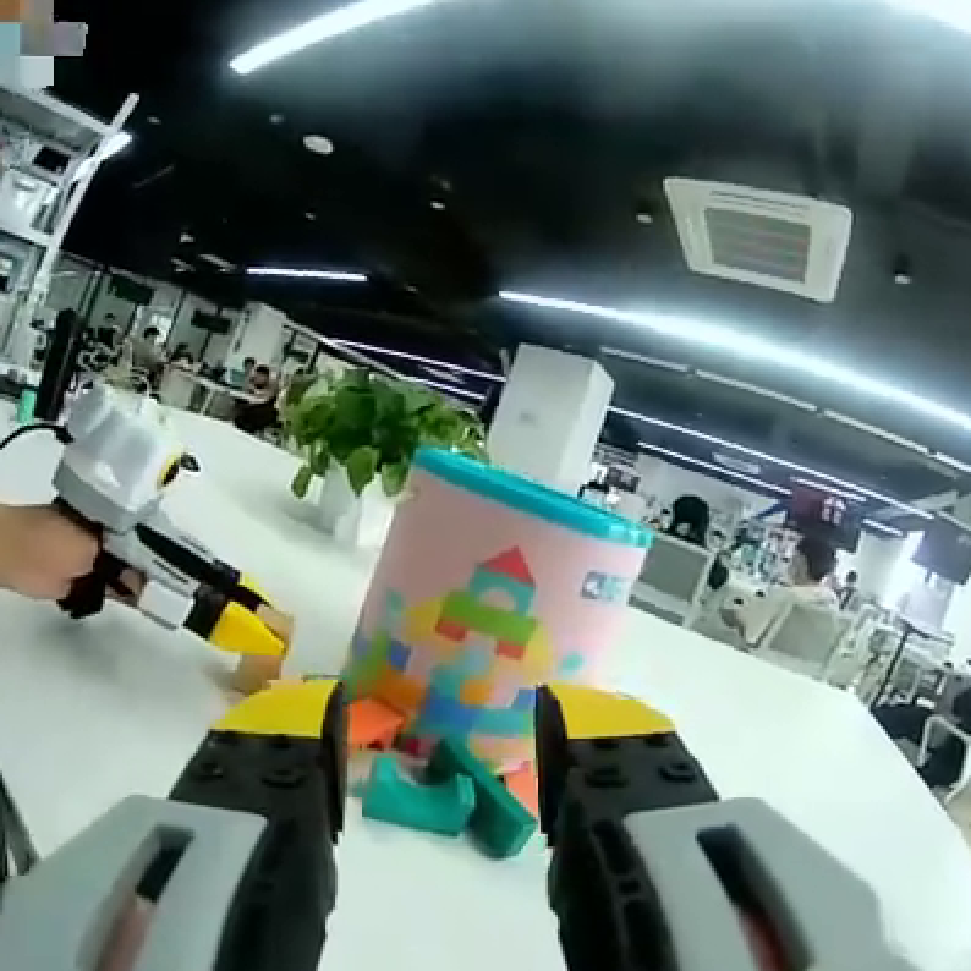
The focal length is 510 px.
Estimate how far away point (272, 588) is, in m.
0.535
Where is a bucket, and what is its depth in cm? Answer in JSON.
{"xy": [505, 578], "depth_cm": 31.0}
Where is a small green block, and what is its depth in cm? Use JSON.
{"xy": [407, 801], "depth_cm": 24.0}
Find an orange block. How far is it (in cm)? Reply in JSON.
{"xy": [372, 720], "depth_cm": 29.9}
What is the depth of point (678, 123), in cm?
182.8
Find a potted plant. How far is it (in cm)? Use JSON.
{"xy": [358, 426], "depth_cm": 78.8}
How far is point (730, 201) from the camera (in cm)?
187.7
